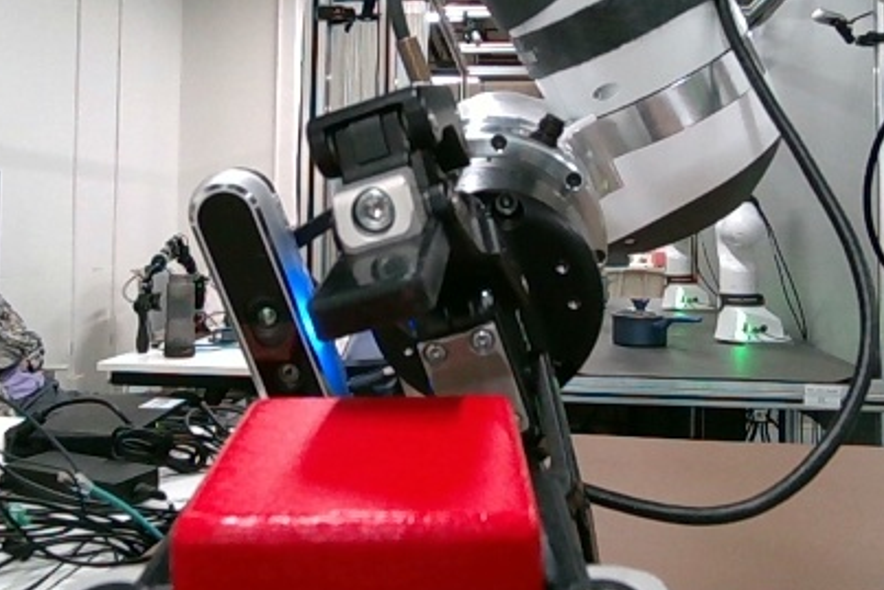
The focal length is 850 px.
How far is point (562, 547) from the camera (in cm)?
13.1
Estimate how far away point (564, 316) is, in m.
0.293
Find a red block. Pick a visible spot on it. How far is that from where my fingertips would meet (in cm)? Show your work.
Where the fingertips would meet: pixel (377, 524), depth: about 16.4 cm
Red block: pixel (358, 575), depth: about 10.5 cm
Forward = object depth - fingertip depth = 10.5 - 16.4 = -5.9 cm
Right of the fingertips: about 0.1 cm
Down from the fingertips: about -1.6 cm
Straight-line distance = sqrt(forward^2 + right^2 + down^2) = sqrt((-5.9)^2 + 0.1^2 + (-1.6)^2) = 6.1 cm
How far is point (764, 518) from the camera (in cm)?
98.8
